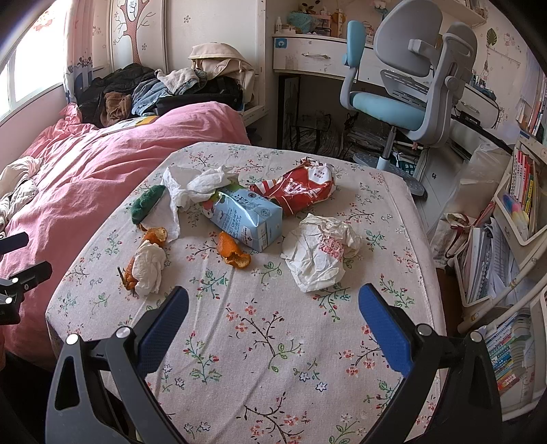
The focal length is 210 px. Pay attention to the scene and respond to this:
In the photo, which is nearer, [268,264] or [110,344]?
[110,344]

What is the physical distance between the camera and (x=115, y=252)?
227 mm

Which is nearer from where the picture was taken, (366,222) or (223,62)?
(366,222)

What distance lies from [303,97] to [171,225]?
4.697 ft

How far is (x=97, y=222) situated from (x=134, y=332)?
33.2cm

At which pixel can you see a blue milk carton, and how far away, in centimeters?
[248, 217], 22.4 centimeters

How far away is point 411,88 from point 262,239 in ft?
2.174

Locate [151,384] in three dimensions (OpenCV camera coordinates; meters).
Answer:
(-0.109, 0.138, 0.124)

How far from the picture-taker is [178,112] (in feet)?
1.802

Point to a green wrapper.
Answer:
[145, 203]

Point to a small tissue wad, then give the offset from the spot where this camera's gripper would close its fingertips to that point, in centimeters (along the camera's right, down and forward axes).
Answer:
[149,266], offset (-13.5, 0.4, 6.6)

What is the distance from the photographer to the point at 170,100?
619 millimetres

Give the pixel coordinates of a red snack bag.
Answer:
[297, 188]

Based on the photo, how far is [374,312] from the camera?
3.53 inches

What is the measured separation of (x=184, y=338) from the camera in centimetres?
16.4

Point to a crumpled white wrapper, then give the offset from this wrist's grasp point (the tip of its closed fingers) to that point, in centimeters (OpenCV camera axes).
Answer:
(320,253), offset (4.7, -1.2, 8.4)

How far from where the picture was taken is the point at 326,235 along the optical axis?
8.83 inches

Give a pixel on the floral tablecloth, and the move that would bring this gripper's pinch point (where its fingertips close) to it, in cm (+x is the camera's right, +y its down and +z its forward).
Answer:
[274, 328], offset (-0.1, 5.5, 4.9)

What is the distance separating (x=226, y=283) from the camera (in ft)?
0.699

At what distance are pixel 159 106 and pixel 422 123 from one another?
91.6 centimetres

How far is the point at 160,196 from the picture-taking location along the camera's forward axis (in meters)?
0.273

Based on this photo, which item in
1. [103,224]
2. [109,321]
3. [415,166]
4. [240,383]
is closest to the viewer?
[240,383]

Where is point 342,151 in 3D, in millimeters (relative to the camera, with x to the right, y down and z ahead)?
(418, -474, 1179)
